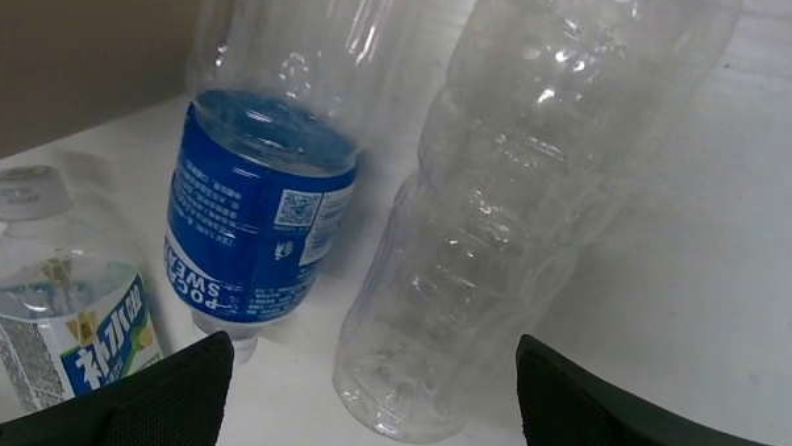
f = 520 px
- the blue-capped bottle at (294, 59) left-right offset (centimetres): 3.4 left
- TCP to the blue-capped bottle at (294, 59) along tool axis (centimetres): 11.4
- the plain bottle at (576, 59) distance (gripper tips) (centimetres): 11.4
